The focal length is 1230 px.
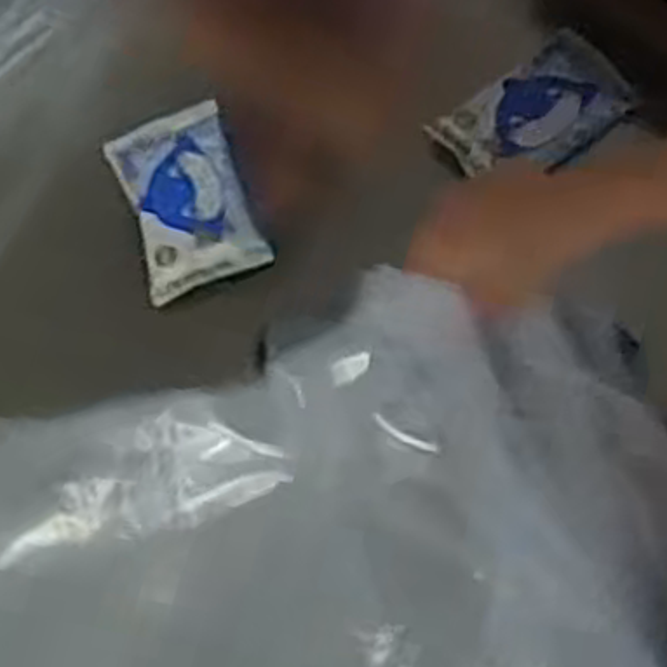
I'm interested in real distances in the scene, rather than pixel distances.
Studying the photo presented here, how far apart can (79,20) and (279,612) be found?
59.7 centimetres

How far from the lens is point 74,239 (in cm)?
96.9

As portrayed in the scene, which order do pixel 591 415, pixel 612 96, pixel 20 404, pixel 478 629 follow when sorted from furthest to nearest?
pixel 20 404 → pixel 612 96 → pixel 591 415 → pixel 478 629

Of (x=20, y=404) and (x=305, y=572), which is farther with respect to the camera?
(x=20, y=404)

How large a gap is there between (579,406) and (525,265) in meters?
0.079

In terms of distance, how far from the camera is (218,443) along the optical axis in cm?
68.1

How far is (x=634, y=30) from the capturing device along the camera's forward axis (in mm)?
899

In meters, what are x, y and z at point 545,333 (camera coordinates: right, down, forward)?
(0.115, 0.000, 0.663)

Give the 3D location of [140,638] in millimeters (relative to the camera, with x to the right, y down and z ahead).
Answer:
(-105, 167, 723)

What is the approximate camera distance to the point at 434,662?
0.595 meters

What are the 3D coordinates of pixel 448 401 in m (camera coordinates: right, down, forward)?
(0.058, 0.034, 0.625)

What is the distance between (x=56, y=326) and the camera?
3.249 ft

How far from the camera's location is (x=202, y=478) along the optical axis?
0.679 meters

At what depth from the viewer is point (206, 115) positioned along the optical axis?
3.084 feet

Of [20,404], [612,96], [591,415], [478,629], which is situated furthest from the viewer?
[20,404]

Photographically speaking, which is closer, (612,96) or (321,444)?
(321,444)

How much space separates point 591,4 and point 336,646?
51.9 centimetres

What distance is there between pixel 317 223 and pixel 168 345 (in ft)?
2.661

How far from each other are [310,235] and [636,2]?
97.5 cm

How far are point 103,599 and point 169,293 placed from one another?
9.75 inches

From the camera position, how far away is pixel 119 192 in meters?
0.950

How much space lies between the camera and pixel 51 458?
26.91 inches

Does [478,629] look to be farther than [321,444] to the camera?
No
